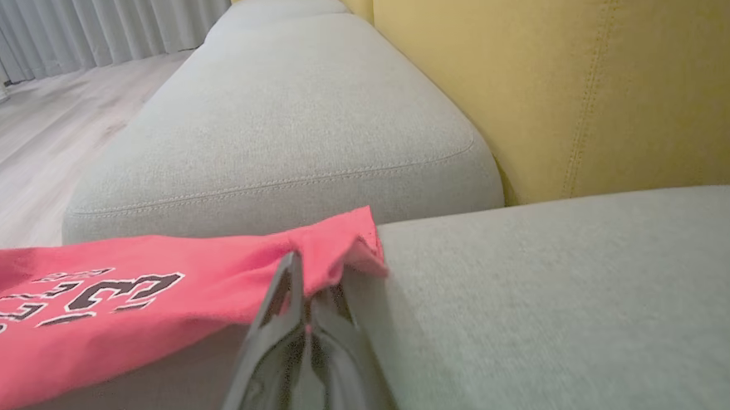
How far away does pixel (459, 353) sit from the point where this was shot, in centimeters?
Around 19.7 cm.
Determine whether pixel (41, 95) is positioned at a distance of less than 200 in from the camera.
Yes.
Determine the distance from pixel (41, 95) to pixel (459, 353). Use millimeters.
Somewhere around 3410 mm.
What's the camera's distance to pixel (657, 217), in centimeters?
The depth is 30.3 cm.
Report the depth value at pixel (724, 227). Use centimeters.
About 28.6 cm from the camera.
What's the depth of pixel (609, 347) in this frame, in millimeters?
Depth: 199 mm.
